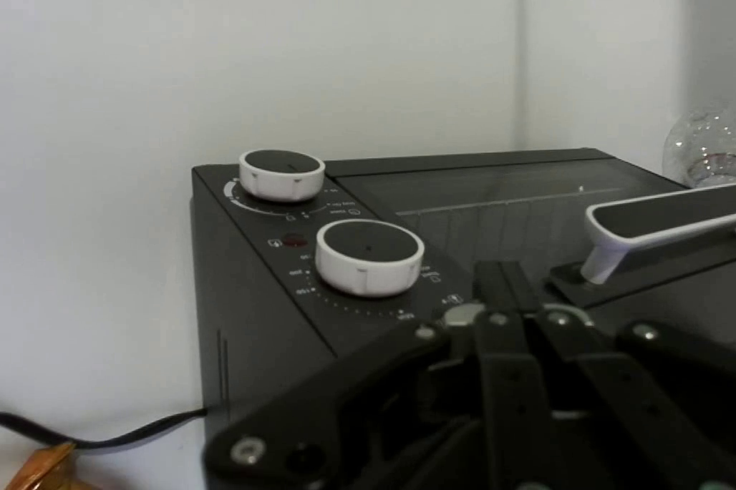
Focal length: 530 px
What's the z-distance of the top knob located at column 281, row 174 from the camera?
0.244 m

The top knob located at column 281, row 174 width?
0.040 m

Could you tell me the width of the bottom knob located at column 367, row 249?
0.038 m

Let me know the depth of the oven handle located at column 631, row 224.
0.219 m

